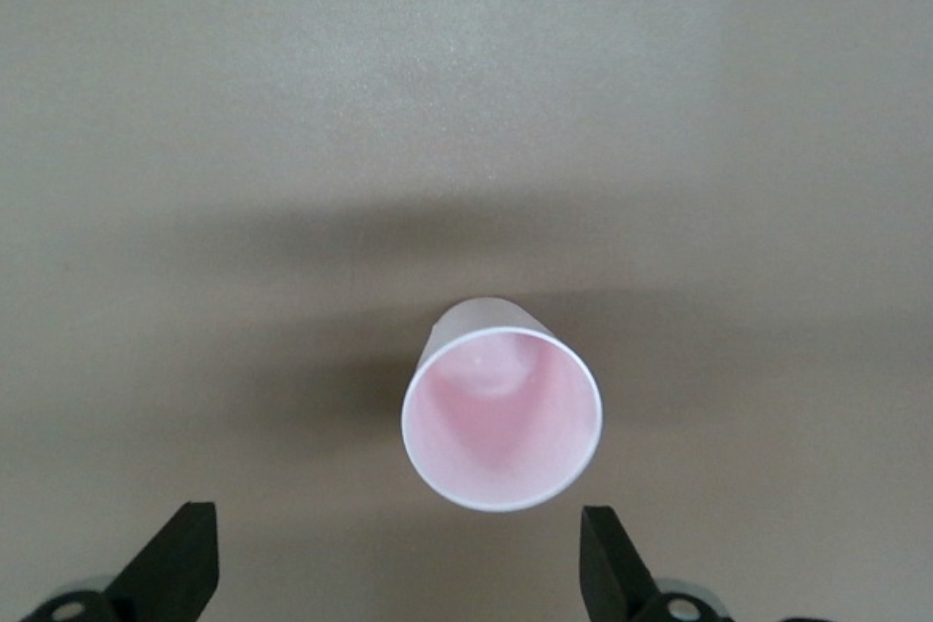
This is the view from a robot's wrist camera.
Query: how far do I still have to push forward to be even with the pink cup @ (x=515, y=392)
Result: 147 mm or so.
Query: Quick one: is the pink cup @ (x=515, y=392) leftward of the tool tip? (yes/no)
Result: No
